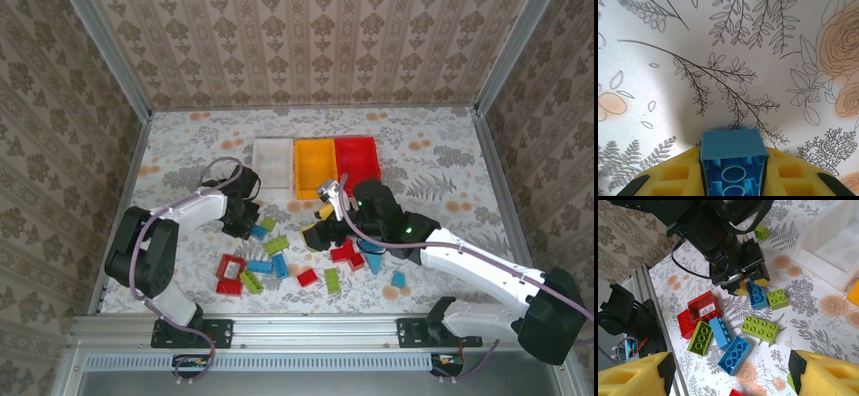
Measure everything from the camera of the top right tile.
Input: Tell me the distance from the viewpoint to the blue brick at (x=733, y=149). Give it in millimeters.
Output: around 77 millimeters
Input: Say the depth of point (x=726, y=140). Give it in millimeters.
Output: around 82 millimeters
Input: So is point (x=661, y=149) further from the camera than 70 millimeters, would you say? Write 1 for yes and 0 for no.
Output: 1
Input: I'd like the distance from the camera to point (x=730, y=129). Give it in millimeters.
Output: around 98 millimeters
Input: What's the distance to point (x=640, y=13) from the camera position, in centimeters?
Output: around 6.4 centimeters
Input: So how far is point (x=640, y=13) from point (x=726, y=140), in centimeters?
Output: around 6.8 centimeters
